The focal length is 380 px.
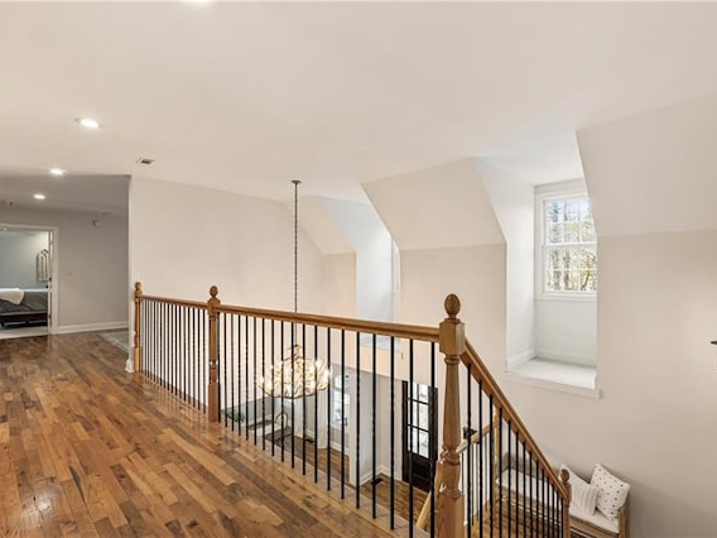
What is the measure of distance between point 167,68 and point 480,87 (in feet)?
6.58

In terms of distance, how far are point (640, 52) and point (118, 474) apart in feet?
12.8

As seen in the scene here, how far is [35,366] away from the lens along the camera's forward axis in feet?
16.1

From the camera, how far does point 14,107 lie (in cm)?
294

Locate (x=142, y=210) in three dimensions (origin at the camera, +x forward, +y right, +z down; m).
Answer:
(5.00, -2.79, -0.76)

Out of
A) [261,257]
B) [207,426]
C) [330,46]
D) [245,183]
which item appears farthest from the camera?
[261,257]

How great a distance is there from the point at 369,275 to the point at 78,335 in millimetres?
5563

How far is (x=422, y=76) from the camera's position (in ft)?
7.94

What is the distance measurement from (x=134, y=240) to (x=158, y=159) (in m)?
1.20

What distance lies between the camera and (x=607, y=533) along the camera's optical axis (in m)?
3.64

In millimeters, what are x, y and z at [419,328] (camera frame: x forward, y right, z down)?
(1663, 270, 263)

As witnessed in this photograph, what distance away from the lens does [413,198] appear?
5001mm

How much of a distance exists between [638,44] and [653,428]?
3562 mm

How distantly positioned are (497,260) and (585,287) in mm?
1321

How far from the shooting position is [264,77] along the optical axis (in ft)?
8.16

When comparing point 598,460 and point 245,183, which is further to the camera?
point 245,183

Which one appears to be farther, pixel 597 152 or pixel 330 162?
pixel 330 162

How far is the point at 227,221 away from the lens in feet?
19.5

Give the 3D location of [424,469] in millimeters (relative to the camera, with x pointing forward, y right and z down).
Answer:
(7110, 1248, 3749)

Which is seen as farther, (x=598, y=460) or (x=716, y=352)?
(x=598, y=460)

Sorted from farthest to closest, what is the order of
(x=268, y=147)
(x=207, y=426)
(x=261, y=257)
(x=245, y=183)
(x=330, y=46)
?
(x=261, y=257) → (x=245, y=183) → (x=268, y=147) → (x=207, y=426) → (x=330, y=46)

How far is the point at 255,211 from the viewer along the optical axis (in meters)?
6.29

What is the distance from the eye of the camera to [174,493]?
2132 millimetres
